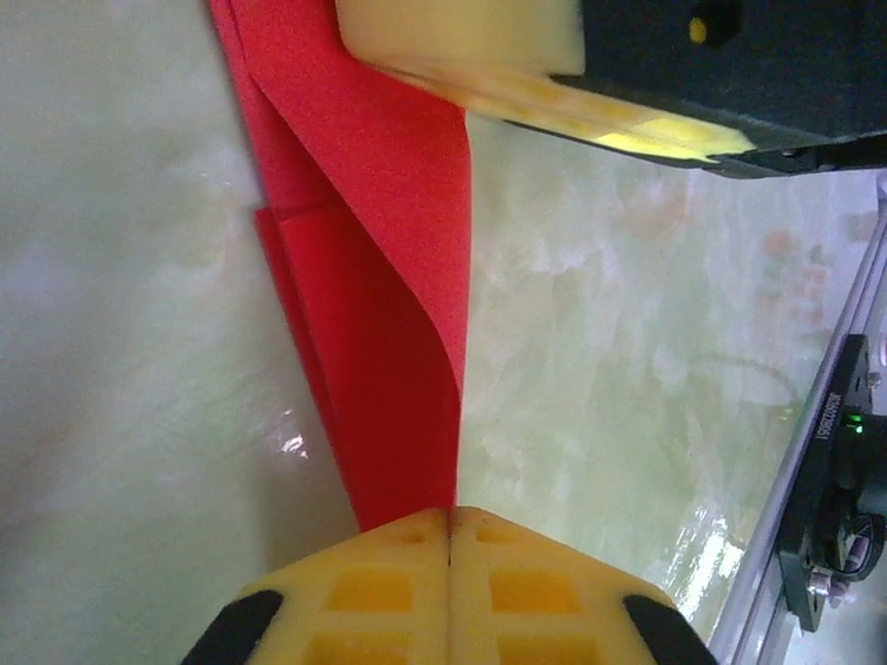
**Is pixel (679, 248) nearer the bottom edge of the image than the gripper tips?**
no

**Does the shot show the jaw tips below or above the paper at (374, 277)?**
below

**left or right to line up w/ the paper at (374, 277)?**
left

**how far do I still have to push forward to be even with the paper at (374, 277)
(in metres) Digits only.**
0.01

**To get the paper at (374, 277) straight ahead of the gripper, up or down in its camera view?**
up

